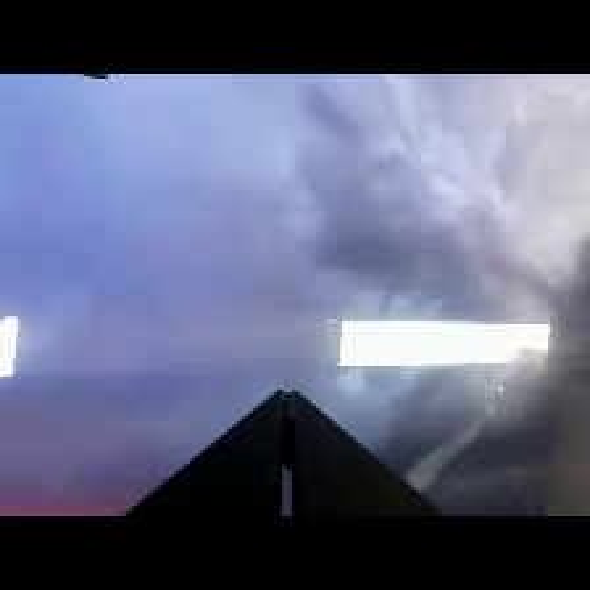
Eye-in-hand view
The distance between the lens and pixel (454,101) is 0.486 metres.
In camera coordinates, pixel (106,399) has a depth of 0.439 metres.
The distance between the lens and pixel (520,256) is 0.507 metres.
